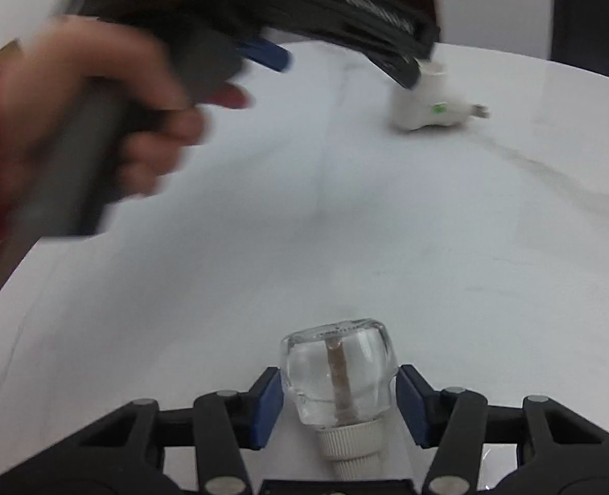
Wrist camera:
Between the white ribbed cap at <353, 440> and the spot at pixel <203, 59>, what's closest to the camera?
I'd say the white ribbed cap at <353, 440>.
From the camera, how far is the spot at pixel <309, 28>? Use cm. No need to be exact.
About 15 cm.
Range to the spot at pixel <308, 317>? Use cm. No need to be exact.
It's 20 cm away.
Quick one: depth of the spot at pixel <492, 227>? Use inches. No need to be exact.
8 in or so.
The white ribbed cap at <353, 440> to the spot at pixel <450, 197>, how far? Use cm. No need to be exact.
I get 17 cm.
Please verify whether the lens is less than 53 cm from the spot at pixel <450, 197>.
yes
